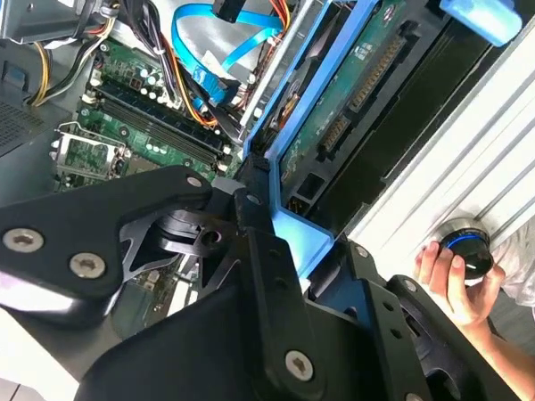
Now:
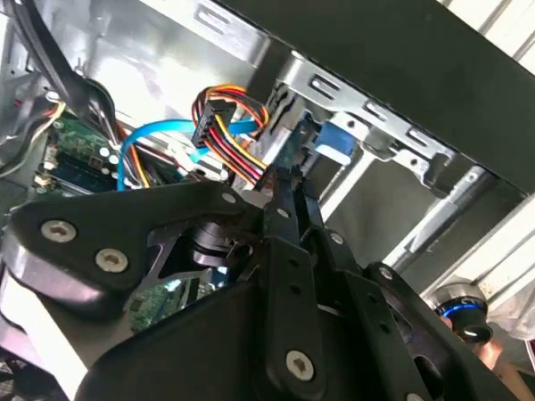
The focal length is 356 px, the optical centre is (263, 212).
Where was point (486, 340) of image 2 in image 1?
[488, 269]
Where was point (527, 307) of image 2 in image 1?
[531, 270]
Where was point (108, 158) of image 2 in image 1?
[147, 79]
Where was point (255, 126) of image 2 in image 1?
[280, 24]
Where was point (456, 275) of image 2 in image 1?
[459, 209]
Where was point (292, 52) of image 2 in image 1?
out of view
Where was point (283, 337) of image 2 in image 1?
on the gripper
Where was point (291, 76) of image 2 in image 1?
out of view
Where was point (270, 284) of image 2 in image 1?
on the gripper
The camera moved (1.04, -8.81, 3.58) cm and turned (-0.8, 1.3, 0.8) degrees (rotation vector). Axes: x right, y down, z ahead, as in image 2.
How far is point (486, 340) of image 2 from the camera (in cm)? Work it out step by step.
In image 1: (488, 269)
Lens distortion: small
With the camera's turn undone = (488, 269) rotated by (0.8, -1.3, -0.8) degrees = (477, 260)
Shift in y = 260 - 340 = -80 px
Pixels from centre = 260 - 212 = 48 px
Depth = (focal length × move down - pixels from centre × move ahead) / shift = (356 × (-8.81) - 48 × 3.58) / (-80) = (-3136.36 - 171.84) / (-80) = -3308.2 / (-80) = 41.4 cm
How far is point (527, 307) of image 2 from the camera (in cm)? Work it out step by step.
In image 1: (531, 270)
Lens distortion: too large to triangulate
Estimated depth ≈ 68.3 cm
